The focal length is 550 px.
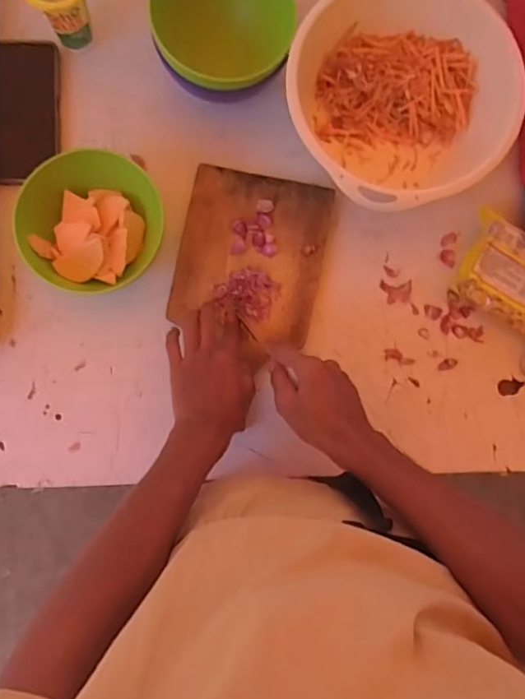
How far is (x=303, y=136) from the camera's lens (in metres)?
0.57

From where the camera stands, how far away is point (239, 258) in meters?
0.63

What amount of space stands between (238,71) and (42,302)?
342 millimetres

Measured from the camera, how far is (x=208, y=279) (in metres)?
0.62

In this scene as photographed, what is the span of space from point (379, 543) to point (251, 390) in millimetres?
217

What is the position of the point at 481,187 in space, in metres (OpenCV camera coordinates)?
(0.259, -0.192, 0.659)

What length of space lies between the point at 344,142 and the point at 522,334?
30.5 centimetres

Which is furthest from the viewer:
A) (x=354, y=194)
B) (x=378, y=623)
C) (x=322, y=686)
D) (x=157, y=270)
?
(x=157, y=270)

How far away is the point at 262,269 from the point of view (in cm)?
62.8

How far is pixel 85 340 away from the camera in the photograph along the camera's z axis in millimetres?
619

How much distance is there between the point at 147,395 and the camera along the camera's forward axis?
625 mm

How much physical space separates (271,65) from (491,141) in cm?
25.5

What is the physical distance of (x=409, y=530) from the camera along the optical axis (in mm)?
433

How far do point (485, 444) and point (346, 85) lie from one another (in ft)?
1.46

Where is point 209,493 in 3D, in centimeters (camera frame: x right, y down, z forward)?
(-4.7, 12.7, 47.5)

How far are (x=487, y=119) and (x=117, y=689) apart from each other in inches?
24.89

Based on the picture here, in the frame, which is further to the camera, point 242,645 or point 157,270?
point 157,270

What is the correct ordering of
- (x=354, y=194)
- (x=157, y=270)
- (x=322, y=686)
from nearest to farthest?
(x=322, y=686)
(x=354, y=194)
(x=157, y=270)

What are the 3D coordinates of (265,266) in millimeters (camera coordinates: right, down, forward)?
(3, -96, 629)

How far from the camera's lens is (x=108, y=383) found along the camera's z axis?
0.62m

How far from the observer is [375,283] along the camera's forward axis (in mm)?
648

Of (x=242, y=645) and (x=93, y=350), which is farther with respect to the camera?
(x=93, y=350)

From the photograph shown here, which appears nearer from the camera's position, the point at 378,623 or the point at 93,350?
the point at 378,623
